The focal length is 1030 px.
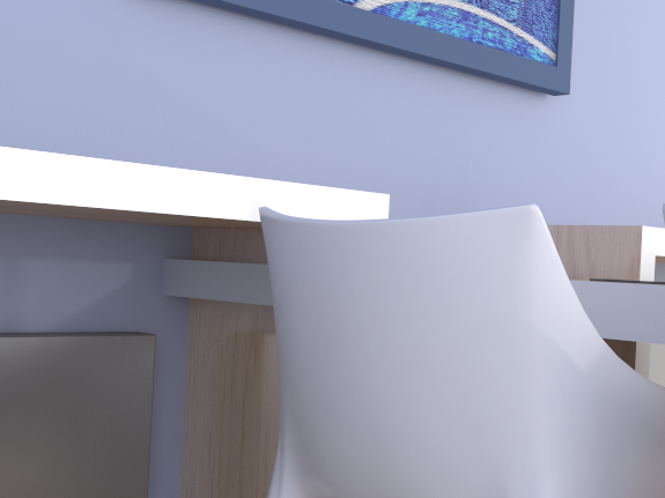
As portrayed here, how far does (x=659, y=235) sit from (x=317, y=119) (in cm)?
78

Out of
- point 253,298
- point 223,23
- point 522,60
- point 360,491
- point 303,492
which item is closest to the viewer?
point 360,491

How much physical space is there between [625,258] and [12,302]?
125 cm

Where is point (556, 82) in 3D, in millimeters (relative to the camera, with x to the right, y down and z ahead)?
(570, -423, 2582)

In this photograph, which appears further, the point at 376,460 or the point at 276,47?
the point at 276,47

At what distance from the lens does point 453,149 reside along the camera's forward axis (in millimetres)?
2434

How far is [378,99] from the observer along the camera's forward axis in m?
2.27

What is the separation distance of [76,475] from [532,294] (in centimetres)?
100

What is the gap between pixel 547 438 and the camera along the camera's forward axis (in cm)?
102

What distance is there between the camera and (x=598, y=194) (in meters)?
2.84

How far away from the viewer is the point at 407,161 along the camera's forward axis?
2.33 m

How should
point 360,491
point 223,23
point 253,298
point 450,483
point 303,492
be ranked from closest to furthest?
1. point 450,483
2. point 360,491
3. point 303,492
4. point 253,298
5. point 223,23

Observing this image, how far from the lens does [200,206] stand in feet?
4.62

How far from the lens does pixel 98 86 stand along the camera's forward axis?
1818 mm

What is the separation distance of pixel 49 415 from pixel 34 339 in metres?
0.13

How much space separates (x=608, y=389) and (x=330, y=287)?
0.32 m

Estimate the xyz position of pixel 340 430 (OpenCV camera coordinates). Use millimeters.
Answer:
(9, 206, 1162)

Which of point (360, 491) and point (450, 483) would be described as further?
point (360, 491)

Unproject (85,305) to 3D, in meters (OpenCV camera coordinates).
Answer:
(-0.43, 0.10, 1.81)

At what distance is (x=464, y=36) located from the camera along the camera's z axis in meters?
2.35

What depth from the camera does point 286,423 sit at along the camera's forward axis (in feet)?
4.24

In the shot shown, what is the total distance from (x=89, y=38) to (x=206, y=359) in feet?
1.98

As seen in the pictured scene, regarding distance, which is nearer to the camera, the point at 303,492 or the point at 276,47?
the point at 303,492
